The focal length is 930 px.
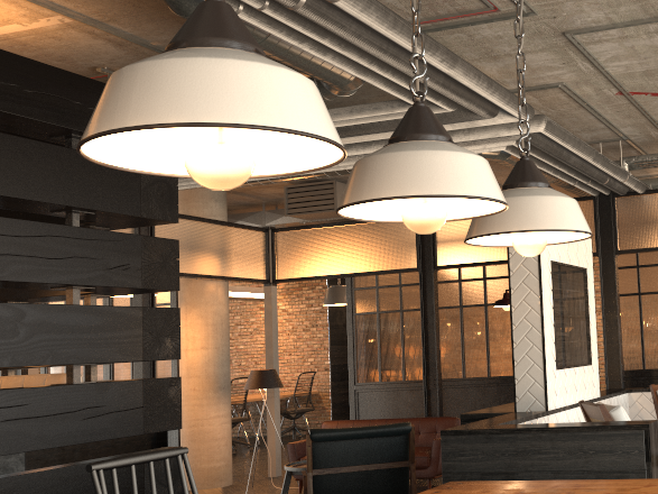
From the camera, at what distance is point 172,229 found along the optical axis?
966cm

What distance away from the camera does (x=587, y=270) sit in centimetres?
712

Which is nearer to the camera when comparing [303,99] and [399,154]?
[303,99]

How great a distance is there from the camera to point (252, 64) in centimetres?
131

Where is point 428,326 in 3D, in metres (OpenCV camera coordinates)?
(1.04, 0.83, 9.86)

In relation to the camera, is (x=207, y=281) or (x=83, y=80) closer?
(x=83, y=80)

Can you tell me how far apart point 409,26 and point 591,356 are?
3582mm

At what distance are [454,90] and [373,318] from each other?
20.9 feet

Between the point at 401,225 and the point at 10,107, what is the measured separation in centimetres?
576

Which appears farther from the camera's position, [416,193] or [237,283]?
[237,283]

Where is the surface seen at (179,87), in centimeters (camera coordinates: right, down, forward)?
(-18, -20, 128)

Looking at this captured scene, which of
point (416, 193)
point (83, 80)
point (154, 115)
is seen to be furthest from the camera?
point (83, 80)

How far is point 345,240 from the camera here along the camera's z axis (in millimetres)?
10467

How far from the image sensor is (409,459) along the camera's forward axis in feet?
21.3

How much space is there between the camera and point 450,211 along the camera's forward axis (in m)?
2.15

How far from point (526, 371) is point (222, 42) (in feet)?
16.7

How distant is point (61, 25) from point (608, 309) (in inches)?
219

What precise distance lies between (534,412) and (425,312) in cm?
396

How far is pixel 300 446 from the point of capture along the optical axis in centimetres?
926

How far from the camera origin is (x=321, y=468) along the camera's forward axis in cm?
649

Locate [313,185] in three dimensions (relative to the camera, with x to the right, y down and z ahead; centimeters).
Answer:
(-14, -63, 1007)

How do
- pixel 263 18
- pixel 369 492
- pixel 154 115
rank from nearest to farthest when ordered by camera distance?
pixel 154 115
pixel 263 18
pixel 369 492

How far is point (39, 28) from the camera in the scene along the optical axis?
559cm
